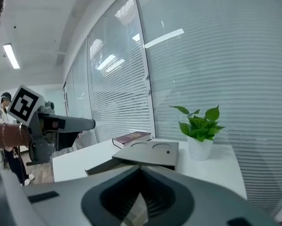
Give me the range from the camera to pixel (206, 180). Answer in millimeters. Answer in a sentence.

Relative to the camera, pixel (206, 180) sits at a depth of 189 millimeters.

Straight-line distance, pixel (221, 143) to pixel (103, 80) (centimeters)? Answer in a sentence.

Measured point to point, pixel (221, 143) and pixel (103, 80) are 118.1 centimeters apart.

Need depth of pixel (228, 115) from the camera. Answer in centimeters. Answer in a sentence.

Seen from the camera, pixel (228, 115) lies at a depth of 35.2 centimeters.

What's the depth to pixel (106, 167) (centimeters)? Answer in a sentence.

Pixel (106, 167) lies at roughly 29.1 centimeters from the camera.

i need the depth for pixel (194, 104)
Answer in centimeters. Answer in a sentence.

The estimated depth of pixel (194, 104) from the camera is 46.0 centimeters.

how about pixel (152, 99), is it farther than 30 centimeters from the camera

yes

